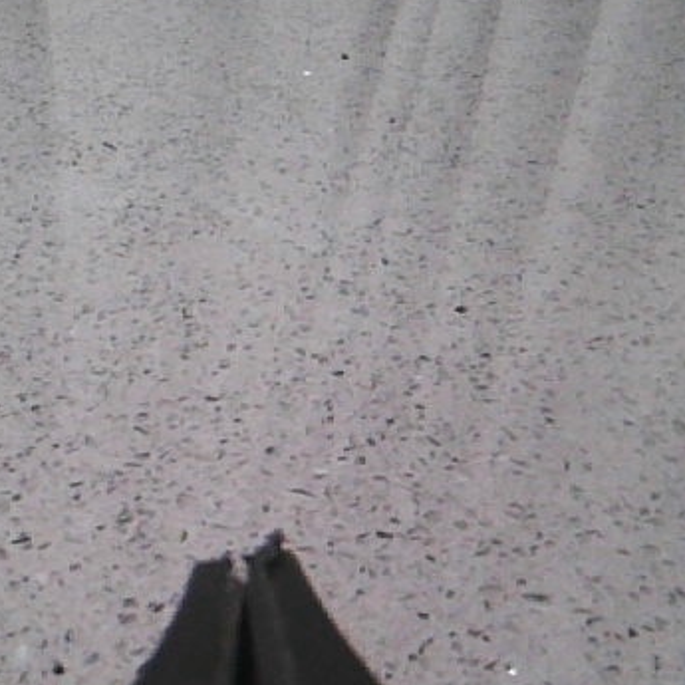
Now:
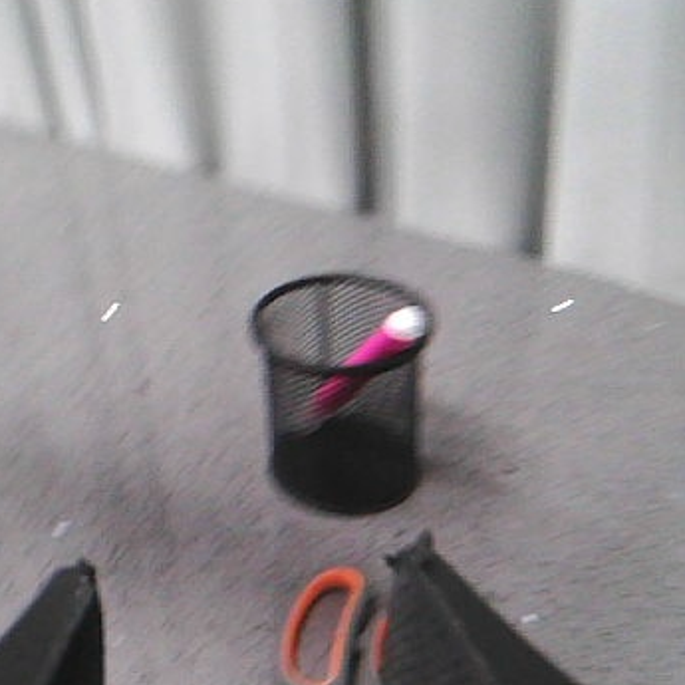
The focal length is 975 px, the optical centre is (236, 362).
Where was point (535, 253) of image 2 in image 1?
out of view
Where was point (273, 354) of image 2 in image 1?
out of view
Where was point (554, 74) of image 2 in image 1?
out of view
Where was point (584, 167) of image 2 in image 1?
out of view
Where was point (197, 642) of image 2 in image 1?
out of view
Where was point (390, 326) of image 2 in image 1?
out of view
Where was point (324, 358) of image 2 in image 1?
out of view
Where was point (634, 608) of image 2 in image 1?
[126, 44]
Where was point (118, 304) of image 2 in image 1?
out of view
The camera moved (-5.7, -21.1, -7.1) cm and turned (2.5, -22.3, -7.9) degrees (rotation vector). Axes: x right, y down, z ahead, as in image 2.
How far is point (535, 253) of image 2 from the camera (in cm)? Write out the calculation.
Match in image 1: out of view, so can't triangulate
Depth by eye ≈ 70.0 cm
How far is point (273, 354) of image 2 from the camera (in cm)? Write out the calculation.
Match in image 1: out of view, so can't triangulate
Depth by eye ≈ 45.8 cm
